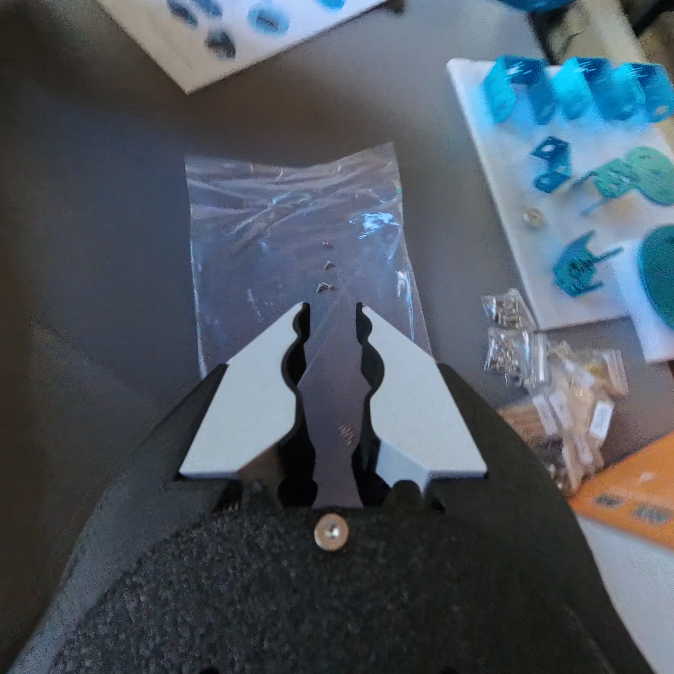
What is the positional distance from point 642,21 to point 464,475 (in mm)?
1960

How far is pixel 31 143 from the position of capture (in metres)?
0.210

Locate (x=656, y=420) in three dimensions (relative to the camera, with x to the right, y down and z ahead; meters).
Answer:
(0.298, 0.077, 0.264)

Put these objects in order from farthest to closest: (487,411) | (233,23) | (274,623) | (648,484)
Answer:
(233,23) > (648,484) > (487,411) > (274,623)

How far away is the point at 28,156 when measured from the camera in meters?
0.208

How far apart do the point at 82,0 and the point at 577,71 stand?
49.2 cm

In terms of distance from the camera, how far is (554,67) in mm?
349

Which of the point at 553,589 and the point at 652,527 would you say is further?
the point at 652,527

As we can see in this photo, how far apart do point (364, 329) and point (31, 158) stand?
281 mm

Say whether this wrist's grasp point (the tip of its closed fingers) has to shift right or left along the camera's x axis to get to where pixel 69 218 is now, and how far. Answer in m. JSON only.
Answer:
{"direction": "left", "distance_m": 0.192}

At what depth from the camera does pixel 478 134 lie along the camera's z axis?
0.298 metres

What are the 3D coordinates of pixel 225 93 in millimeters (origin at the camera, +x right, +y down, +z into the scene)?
(-99, -217, 253)

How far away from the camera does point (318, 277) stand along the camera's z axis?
0.754 ft

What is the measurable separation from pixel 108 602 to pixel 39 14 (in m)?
0.422

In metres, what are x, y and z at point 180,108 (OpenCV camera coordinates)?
(-0.133, -0.195, 0.241)

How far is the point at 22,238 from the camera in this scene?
7.67 inches

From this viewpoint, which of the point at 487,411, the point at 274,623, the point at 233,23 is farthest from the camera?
the point at 233,23

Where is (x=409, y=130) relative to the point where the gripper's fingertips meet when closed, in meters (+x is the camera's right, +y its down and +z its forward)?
(0.074, -0.193, 0.133)

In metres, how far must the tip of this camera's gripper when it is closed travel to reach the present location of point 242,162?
0.179

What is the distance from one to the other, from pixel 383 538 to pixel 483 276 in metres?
0.265

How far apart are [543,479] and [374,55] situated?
0.405 m

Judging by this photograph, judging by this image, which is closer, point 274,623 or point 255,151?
point 274,623

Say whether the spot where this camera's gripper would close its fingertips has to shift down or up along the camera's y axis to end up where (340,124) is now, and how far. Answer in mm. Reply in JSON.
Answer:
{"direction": "up", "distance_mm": 188}

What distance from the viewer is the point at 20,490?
0.165 metres

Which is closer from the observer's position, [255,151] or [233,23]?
[255,151]

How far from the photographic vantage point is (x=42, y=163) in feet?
0.685

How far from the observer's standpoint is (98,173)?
21.5 centimetres
